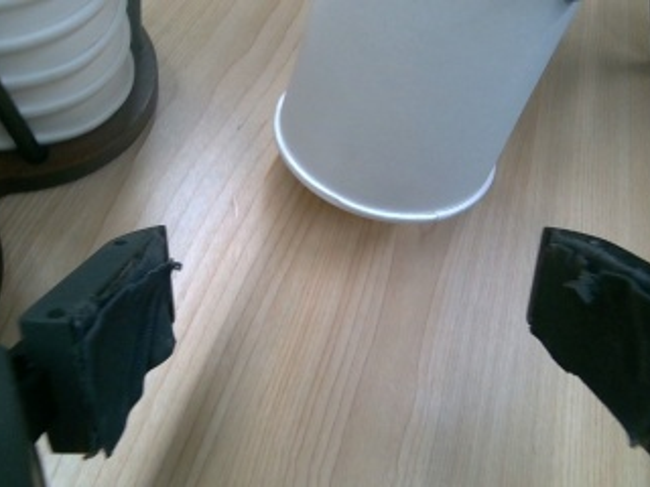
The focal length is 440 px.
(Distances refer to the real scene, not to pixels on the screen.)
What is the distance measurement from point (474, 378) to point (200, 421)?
0.348 feet

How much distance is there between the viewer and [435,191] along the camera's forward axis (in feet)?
0.507

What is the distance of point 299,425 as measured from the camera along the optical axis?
0.152 m

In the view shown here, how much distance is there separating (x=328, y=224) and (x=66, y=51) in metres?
0.111

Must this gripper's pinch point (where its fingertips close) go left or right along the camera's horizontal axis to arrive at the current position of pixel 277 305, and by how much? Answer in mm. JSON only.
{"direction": "left", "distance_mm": 23}

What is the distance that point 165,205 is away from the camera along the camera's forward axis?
17.2 cm

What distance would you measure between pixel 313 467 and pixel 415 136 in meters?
0.113

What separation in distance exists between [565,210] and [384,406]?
145 millimetres

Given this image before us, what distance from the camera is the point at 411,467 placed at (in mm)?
156

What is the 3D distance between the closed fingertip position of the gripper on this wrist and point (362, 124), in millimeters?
52

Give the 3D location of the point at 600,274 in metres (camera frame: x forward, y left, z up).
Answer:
(0.076, -0.047, -0.005)

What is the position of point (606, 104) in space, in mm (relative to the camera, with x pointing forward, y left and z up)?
(280, -175, 87)

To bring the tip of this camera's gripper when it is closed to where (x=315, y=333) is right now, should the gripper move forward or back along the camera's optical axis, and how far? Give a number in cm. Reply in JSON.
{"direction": "forward", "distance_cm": 5.3}

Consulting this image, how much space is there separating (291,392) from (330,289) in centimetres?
4.3

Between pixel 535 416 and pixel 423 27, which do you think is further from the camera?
pixel 535 416

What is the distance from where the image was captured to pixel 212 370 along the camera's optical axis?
151 mm

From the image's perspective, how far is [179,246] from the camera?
16.6cm

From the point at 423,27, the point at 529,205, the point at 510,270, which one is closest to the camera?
the point at 423,27

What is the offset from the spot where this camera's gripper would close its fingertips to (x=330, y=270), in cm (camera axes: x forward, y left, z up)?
(6.6, 0.3, -0.4)

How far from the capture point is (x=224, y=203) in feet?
0.587

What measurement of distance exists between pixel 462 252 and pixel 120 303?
0.163 m

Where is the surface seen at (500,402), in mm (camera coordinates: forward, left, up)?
(176, -69, -63)

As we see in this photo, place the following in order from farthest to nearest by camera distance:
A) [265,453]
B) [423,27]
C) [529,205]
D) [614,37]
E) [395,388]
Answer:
[614,37], [529,205], [395,388], [265,453], [423,27]

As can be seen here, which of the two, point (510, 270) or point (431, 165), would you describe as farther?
point (510, 270)

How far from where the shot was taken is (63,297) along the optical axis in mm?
65

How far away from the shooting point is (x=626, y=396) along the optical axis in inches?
2.89

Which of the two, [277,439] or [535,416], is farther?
[535,416]
